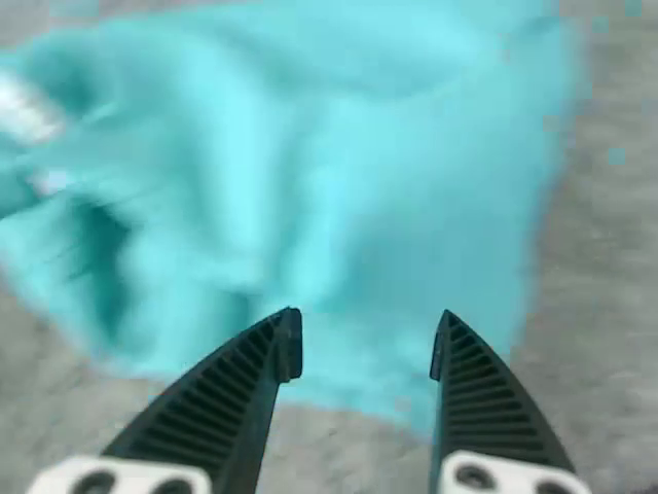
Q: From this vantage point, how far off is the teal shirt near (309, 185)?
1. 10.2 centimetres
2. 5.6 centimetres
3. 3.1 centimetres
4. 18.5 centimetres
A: 4
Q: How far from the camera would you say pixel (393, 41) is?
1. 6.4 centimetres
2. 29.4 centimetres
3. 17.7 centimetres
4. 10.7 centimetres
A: 3
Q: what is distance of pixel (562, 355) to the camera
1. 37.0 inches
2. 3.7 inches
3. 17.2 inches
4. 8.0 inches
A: 4
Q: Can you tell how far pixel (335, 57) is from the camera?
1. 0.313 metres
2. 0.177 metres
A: 2
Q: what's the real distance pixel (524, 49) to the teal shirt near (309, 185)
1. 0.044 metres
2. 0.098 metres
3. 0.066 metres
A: 2
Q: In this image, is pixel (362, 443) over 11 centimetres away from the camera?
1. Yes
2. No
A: 1
